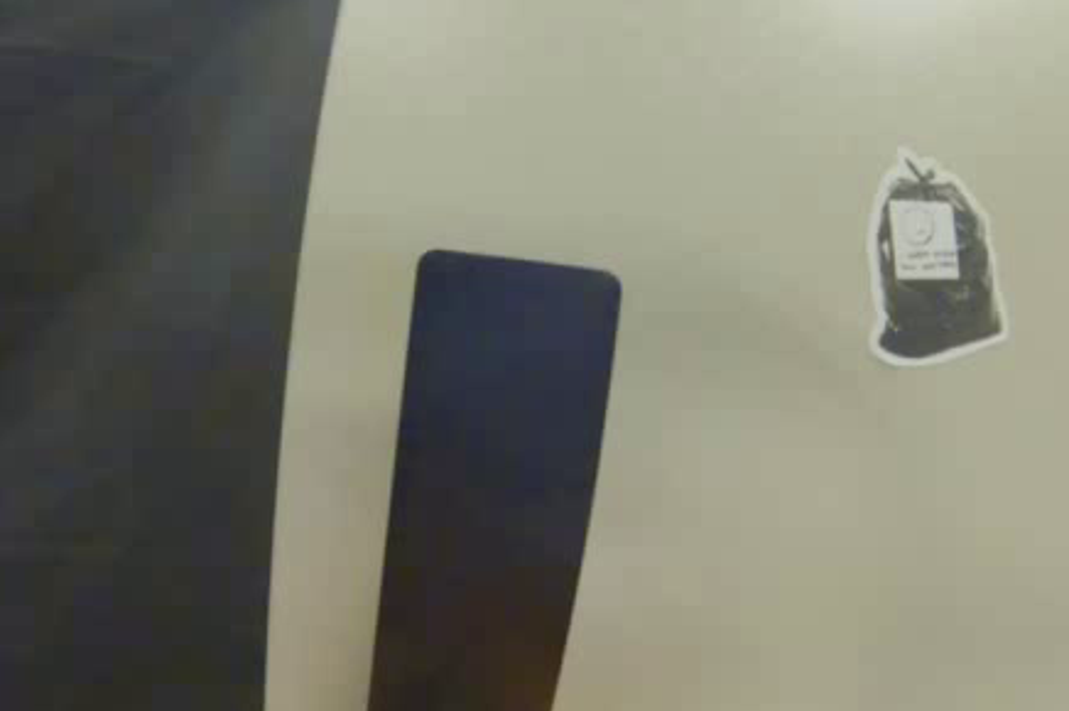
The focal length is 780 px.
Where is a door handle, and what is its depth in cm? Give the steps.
Pixel: (484, 579)
Edge pixels: (380, 588), (572, 612)
Size in pixels = sqrt((572 - 380)^2 + (612 - 588)^2) = 193 px
True size ≈ 2.9 cm
Distance = focal length * true size / size in pixels = 780 * 2.9 / 193 = 11.7 cm
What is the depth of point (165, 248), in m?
0.60
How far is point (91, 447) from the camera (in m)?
0.60
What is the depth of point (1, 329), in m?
0.53
